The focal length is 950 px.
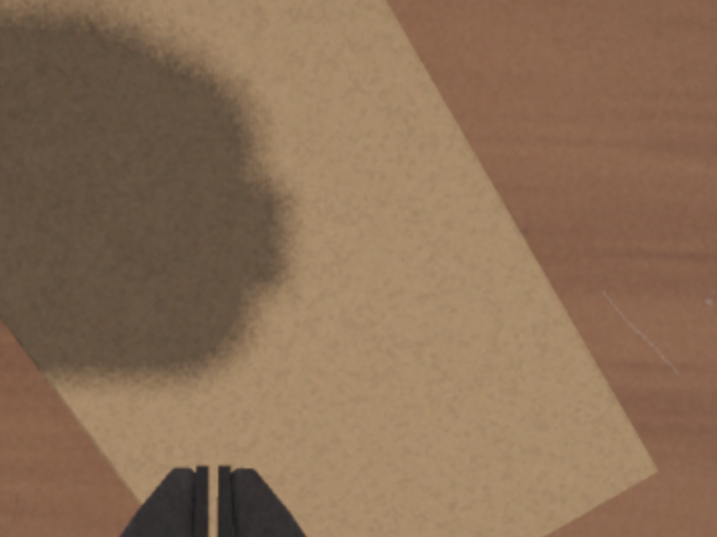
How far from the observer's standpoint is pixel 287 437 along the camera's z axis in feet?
0.53

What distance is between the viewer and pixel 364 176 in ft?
0.51

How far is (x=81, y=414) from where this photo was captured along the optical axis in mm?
154

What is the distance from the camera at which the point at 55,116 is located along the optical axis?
0.14m

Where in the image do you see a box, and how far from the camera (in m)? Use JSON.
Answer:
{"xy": [219, 196], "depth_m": 0.151}
